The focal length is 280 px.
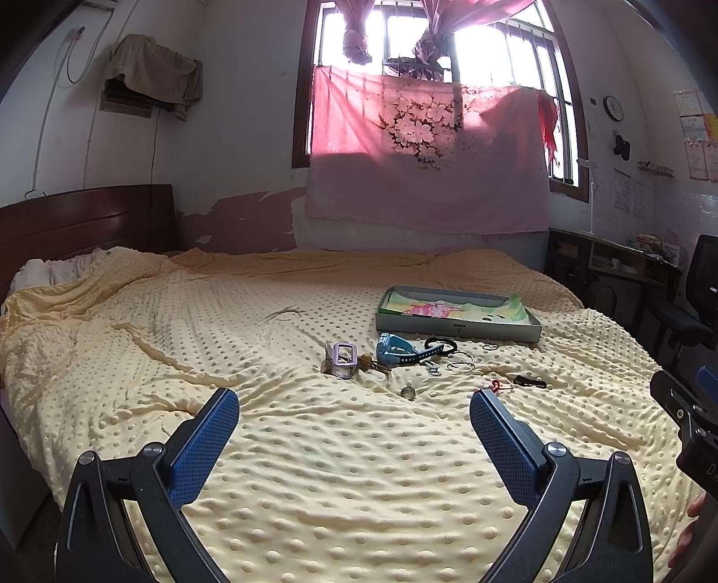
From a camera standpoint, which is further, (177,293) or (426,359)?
(177,293)

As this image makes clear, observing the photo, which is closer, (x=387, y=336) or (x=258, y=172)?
(x=387, y=336)

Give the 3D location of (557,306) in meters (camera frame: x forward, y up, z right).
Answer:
(0.715, 0.019, 0.650)

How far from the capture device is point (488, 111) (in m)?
1.084

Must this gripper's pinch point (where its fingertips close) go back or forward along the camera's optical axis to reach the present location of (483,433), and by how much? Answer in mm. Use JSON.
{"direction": "back", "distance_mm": 36}

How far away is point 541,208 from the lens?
1180 mm

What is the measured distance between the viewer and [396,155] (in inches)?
49.49

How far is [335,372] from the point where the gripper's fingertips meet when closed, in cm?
27.7

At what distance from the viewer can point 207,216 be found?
1502mm

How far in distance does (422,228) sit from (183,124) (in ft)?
5.671

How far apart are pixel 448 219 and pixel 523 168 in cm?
55.3

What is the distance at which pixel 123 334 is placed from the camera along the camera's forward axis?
0.464 meters

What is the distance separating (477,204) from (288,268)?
1.017 meters

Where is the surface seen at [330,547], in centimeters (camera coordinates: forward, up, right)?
(14.7, -17.2, -1.8)

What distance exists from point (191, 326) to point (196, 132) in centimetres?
158.9

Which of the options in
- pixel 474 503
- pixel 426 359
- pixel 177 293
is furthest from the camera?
pixel 177 293

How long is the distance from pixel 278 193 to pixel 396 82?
93.7cm

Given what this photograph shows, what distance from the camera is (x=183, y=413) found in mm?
263

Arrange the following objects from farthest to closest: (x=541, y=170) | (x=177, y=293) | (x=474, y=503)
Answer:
(x=541, y=170)
(x=177, y=293)
(x=474, y=503)

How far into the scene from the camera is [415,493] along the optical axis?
18.8 cm

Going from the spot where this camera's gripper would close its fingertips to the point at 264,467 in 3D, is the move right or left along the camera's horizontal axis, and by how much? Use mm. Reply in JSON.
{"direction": "left", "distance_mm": 83}

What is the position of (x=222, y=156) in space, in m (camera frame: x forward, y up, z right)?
(1.350, 0.956, -0.808)

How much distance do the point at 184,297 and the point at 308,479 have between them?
660 mm

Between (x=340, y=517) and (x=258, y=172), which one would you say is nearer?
(x=340, y=517)

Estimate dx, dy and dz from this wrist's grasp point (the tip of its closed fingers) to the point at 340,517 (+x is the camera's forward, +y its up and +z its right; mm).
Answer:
(40, -124, -11)

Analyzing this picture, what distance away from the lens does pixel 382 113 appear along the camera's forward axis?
3.920 feet

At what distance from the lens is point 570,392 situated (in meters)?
0.316
